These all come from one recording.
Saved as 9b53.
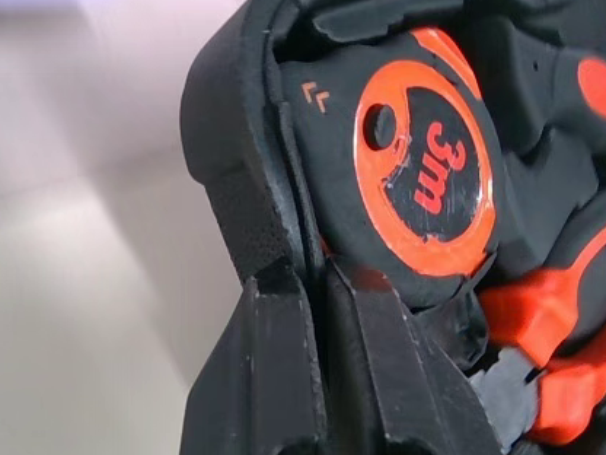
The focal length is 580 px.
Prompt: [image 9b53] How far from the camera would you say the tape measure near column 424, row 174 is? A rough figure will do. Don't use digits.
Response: twelve centimetres

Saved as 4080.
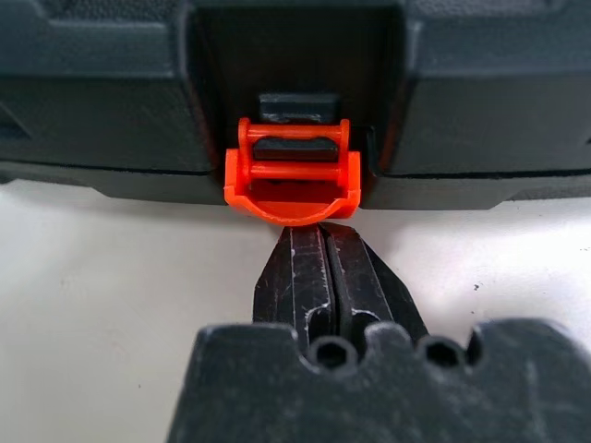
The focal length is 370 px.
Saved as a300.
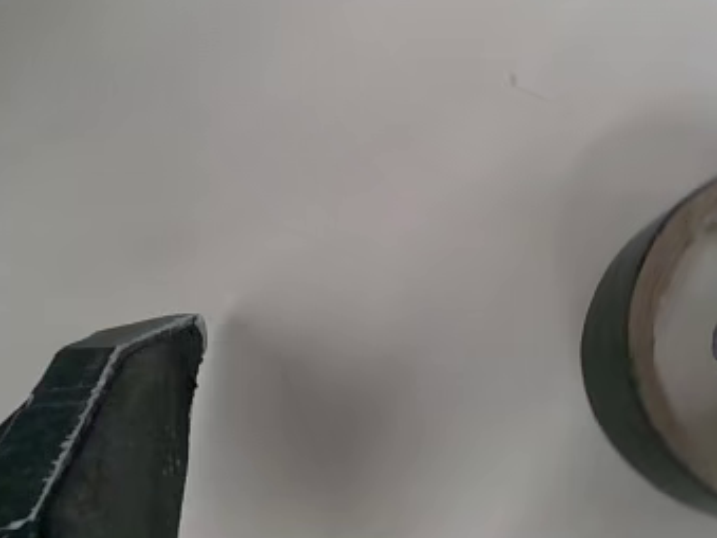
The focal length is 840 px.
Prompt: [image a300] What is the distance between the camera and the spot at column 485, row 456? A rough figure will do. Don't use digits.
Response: eleven centimetres

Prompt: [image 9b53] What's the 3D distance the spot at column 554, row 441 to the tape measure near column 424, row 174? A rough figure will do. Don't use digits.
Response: eight centimetres

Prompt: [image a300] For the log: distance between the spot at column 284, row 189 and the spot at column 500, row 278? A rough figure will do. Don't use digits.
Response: three centimetres

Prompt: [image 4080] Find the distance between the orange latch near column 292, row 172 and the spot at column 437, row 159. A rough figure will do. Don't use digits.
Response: three centimetres

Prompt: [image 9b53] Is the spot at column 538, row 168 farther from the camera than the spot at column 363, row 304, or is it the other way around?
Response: the spot at column 538, row 168

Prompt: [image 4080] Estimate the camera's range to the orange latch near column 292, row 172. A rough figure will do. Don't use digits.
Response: seven centimetres

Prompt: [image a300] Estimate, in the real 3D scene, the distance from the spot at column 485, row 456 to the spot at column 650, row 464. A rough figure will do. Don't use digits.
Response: two centimetres

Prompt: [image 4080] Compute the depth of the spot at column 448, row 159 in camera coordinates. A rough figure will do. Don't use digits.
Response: seven centimetres

